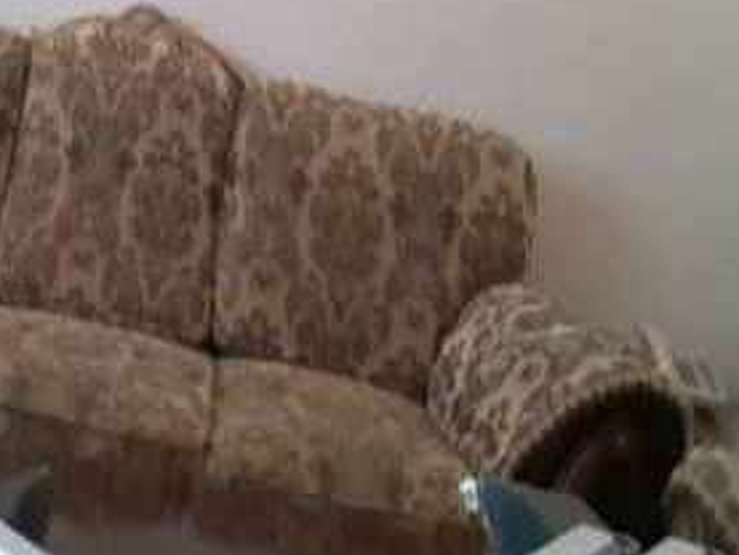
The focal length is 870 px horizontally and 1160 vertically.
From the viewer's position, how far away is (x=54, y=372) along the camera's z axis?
5.008 feet

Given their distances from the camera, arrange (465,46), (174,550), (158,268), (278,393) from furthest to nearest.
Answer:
(465,46), (158,268), (278,393), (174,550)

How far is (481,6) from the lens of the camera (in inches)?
98.69

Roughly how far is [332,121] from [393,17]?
43.0 centimetres

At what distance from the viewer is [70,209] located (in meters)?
2.036

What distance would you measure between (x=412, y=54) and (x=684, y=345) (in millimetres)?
1003

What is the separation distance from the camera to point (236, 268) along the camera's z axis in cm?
210.2

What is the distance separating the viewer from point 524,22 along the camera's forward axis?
8.301 ft

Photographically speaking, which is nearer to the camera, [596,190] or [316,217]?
[316,217]

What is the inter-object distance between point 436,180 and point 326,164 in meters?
0.272

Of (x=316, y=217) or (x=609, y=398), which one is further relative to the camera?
(x=316, y=217)

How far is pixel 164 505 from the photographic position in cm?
104.9

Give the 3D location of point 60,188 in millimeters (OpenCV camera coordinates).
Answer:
(-761, -164, 2036)

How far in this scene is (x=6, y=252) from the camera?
1.998 metres

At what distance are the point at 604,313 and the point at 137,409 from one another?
153.5cm

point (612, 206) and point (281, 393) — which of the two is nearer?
point (281, 393)

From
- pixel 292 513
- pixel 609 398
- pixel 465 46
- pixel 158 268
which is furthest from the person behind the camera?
pixel 465 46

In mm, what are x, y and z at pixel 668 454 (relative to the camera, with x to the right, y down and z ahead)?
(517, 232, 1668)

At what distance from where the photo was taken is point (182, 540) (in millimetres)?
970

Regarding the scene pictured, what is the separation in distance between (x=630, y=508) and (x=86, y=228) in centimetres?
126.7

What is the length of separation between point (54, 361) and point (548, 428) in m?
0.907

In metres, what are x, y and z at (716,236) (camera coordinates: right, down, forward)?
(0.967, -0.095, 2.675)

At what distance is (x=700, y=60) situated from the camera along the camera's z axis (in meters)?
2.619
